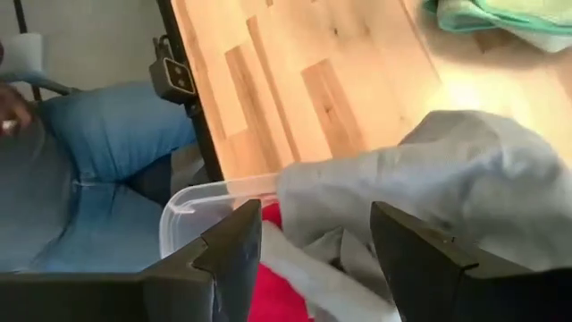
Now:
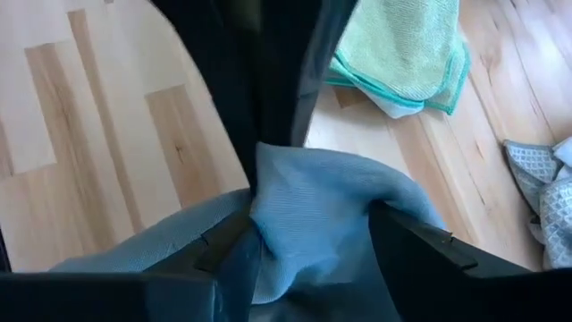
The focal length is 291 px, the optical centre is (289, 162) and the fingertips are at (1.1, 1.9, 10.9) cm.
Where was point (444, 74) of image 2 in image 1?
out of view
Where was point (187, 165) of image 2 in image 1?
[335, 123]
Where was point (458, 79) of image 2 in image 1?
out of view
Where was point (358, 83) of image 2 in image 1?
[500, 22]
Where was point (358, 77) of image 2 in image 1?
[500, 15]
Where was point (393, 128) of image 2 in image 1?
[552, 64]
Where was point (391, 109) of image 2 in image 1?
[548, 42]
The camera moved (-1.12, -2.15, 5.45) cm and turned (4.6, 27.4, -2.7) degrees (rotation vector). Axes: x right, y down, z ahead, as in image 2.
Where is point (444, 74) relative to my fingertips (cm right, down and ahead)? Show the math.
Match in image 1: out of view, so can't triangulate
Estimated depth ≈ 27.1 cm
Right of the camera ≈ 14.6 cm
Down from the camera ≈ -8.2 cm
From the fingertips = (right, down, depth) − fingertips = (14.6, -8.2, 27.1) − (1.1, 1.9, 10.9) = (13.5, -10.1, 16.2) cm
Would closing now pinch that exact spot? no
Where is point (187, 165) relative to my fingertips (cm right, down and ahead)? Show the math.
Match in image 1: (335, 123)
Lens distortion: small
Without the rotation = (335, 123) rotated by (-4.6, -27.4, 2.7) degrees = (194, 145)
Shift in y = 145 − 165 = -20 px
Pixels from centre = 145 − 162 = -17 px
Depth = (focal length × move down − pixels from centre × move ahead) / shift = (291 × (-2.15) − (-17) × 5.45) / (-20) = (-625.65 − (-92.65)) / (-20) = -533 / (-20) = 26.6 cm
Right of the camera = (x − centre x) × depth / focal length = (187 − 289) × 26.6 / 291 = -9.3 cm
Down from the camera = (y − centre y) × depth / focal length = (165 − 162) × 26.6 / 291 = 0.3 cm
From the fingertips = (right, down, depth) − fingertips = (-9.3, 0.3, 26.6) − (1.1, 1.9, 10.9) = (-10.4, -1.6, 15.7) cm
Would closing now pinch that exact spot? no
